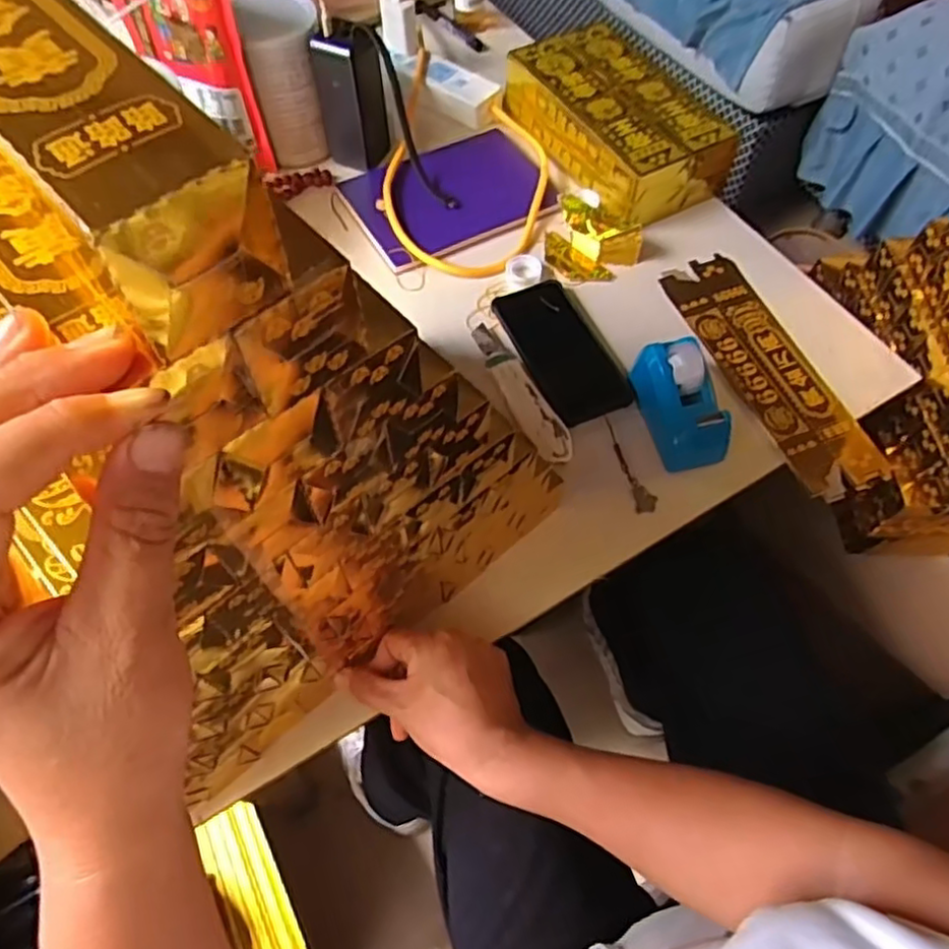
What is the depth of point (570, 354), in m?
0.630
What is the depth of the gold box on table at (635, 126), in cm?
75.2
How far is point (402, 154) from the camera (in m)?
0.729
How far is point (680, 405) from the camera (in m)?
0.557
